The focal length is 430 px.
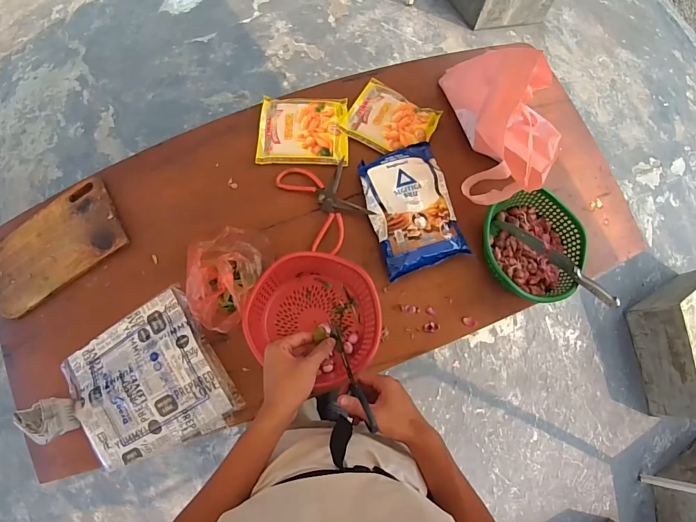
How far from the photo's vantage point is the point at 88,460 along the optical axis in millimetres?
659

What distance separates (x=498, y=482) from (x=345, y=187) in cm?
130.9

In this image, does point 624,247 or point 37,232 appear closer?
point 37,232

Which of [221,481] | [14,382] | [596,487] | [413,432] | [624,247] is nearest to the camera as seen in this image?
[221,481]

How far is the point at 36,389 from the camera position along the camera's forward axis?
2.235 feet

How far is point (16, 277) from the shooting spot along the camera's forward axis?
2.330 feet

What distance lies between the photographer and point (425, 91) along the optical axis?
890 millimetres

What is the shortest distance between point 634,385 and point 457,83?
156.3cm

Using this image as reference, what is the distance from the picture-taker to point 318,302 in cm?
77.9

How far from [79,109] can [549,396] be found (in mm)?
2441

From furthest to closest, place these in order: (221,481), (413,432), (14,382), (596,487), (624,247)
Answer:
1. (596,487)
2. (624,247)
3. (14,382)
4. (413,432)
5. (221,481)

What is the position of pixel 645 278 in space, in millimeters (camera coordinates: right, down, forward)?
(1442, 28, 1672)

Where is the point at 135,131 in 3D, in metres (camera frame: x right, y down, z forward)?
(-0.884, -0.584, 1.598)

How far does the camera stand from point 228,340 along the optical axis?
2.431 ft

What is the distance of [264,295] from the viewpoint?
2.473 feet

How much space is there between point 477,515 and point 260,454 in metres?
0.28

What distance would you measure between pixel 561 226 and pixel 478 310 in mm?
271

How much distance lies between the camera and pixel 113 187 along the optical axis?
80.2cm

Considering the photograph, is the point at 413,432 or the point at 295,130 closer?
the point at 413,432

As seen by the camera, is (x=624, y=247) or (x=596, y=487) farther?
(x=596, y=487)

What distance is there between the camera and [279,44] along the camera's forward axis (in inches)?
69.50

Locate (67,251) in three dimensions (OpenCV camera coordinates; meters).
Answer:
(-0.571, -0.035, 0.736)

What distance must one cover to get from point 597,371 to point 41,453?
1947 mm
